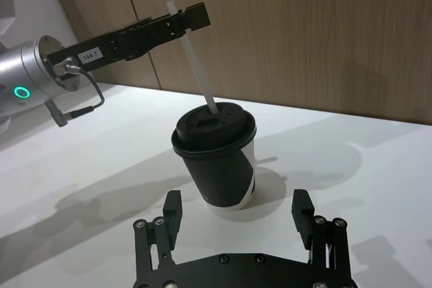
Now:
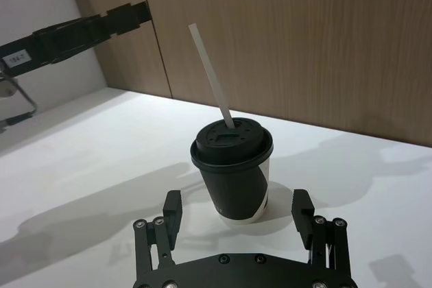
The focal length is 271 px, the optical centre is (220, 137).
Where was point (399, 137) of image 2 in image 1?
[388, 115]
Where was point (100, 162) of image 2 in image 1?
[87, 157]
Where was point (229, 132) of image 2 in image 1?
[210, 117]
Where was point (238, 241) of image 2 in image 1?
[226, 228]
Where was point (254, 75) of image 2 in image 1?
[240, 60]
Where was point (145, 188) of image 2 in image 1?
[133, 181]
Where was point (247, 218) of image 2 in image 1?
[235, 205]
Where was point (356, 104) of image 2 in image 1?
[344, 84]
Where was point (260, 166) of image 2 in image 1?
[242, 150]
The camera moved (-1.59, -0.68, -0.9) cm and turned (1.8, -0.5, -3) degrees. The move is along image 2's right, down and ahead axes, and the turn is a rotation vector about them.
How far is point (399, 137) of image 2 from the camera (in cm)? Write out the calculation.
In image 1: (388, 115)
Lens distortion: small
Corrected for the turn = (388, 115) rotated by (-1.8, 0.5, 3) degrees = (392, 132)
Disparity in x = 392 - 399 = -7 px, too small to triangulate
Estimated depth ~ 39.6 cm
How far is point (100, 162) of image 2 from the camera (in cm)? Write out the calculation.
In image 1: (87, 157)
Lens distortion: small
Corrected for the turn = (87, 157) rotated by (-1.8, 0.5, 3) degrees = (89, 159)
Disparity in x = 89 - 100 = -11 px
Pixels from centre = 89 - 220 = -131 px
Depth = (focal length * move right - pixels from centre * move ahead) / disparity = (271 * (-1.59) - (-131) * (-0.9)) / (-11) = (-430.89 - 117.9) / (-11) = -548.79 / (-11) = 49.9 cm
